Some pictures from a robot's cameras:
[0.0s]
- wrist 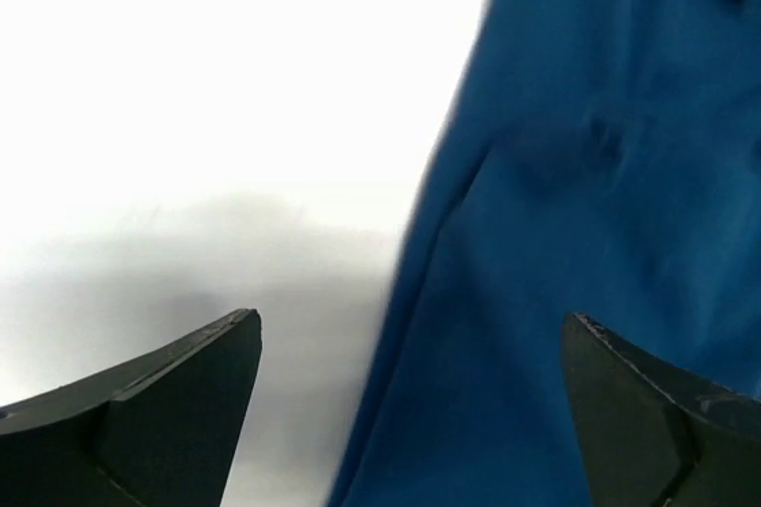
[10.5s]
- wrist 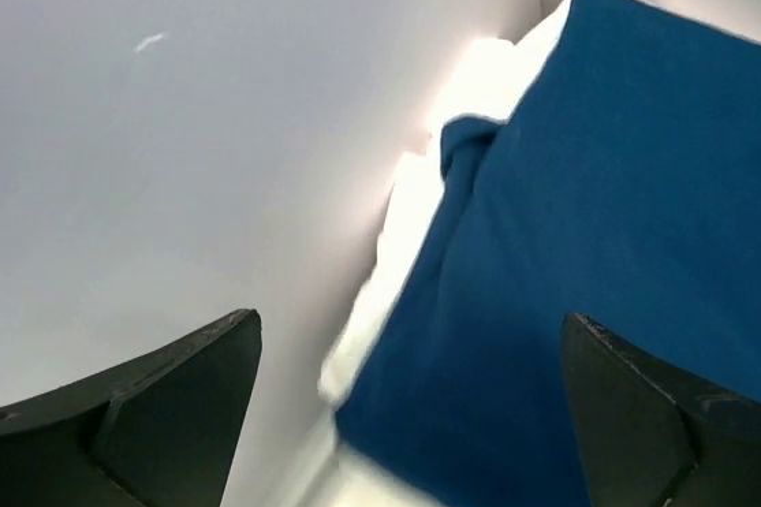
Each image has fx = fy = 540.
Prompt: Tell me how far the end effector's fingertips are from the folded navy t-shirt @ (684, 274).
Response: 5.1 inches

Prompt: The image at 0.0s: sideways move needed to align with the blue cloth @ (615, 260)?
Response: right by 3.4 inches

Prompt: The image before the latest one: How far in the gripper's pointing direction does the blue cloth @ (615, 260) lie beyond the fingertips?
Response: 2.6 inches

